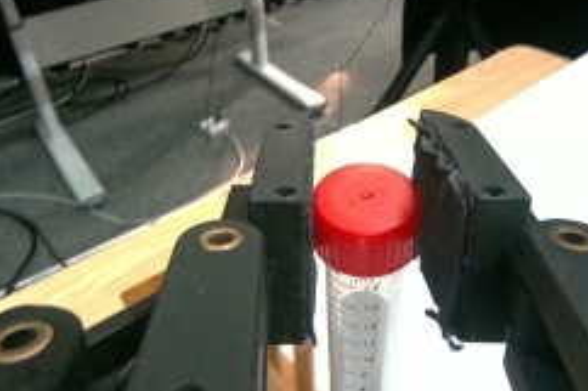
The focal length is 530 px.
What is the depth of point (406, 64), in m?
1.63
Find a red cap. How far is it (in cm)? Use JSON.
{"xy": [365, 217], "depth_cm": 9.3}
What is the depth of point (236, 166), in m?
1.51
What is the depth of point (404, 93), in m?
1.79
